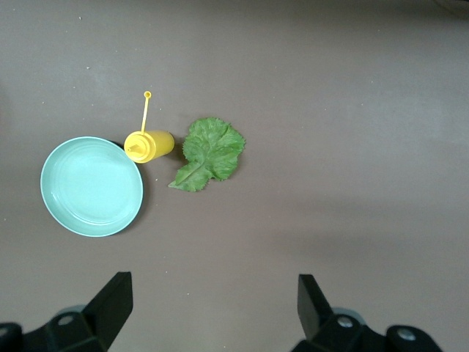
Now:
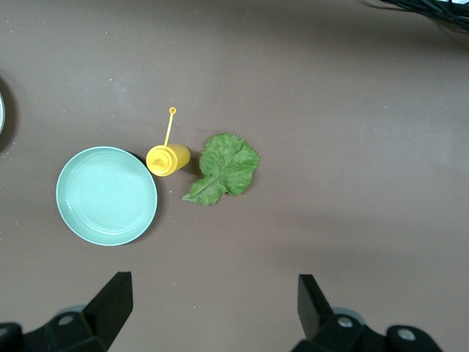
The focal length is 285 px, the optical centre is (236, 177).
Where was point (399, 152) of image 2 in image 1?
[389, 128]
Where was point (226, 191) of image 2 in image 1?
[213, 177]
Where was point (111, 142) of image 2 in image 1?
[93, 132]
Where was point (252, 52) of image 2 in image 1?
[232, 31]
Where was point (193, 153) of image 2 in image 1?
[176, 139]
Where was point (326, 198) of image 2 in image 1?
[315, 179]
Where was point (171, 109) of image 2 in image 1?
[146, 93]
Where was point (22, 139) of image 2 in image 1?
[2, 133]
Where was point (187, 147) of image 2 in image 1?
[170, 133]
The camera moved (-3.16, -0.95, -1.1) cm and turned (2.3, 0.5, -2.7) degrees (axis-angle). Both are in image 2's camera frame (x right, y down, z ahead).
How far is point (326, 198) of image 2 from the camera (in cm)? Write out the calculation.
Same point in image 1: (315, 179)
Lens distortion: small
Without the rotation = (315, 179) rotated by (-2.3, -0.5, 2.7) degrees = (312, 194)
Shift in x = 312 - 326 = -14 px
Pixels from centre = 312 - 236 = 76 px
Depth = (focal length * move right - pixels from centre * move ahead) / shift = (285 * (-3.16) - 76 * (-1.1)) / (-14) = (-900.6 - (-83.6)) / (-14) = -817 / (-14) = 58.4 cm
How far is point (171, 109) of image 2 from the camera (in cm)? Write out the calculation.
Same point in image 1: (146, 93)
Lens distortion: small
Without the rotation = (146, 93) rotated by (-2.3, -0.5, 2.7) degrees = (148, 101)
Shift in x = 148 - 171 = -23 px
Pixels from centre = 148 - 236 = -88 px
Depth = (focal length * move right - pixels from centre * move ahead) / shift = (285 * (-3.16) - (-88) * (-1.1)) / (-23) = (-900.6 - 96.8) / (-23) = -997.4 / (-23) = 43.4 cm
